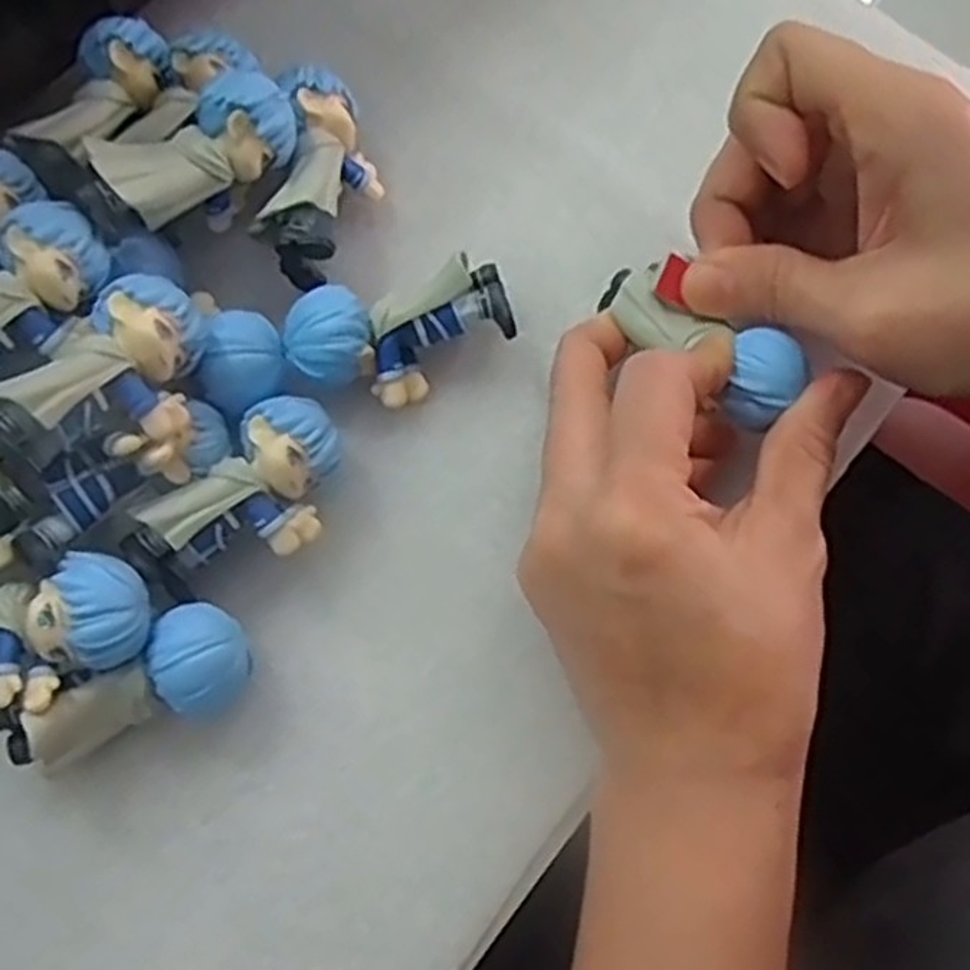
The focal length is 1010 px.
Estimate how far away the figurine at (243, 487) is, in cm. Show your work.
Edges: (154, 584), (334, 427)
Physical size ≈ 6.4 cm
Size in the image = √((334 - 154)² + (584 - 427)²) = 239 px
Depth = focal length · physical size / size in the image = 1010 · 6.4 / 239 = 27.0 cm
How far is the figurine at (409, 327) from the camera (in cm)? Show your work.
Edges: (287, 358), (510, 304)
Physical size ≈ 6.5 cm
Size in the image = √((510 - 287)² + (358 - 304)²) = 229 px
Depth = focal length · physical size / size in the image = 1010 · 6.5 / 229 = 28.7 cm
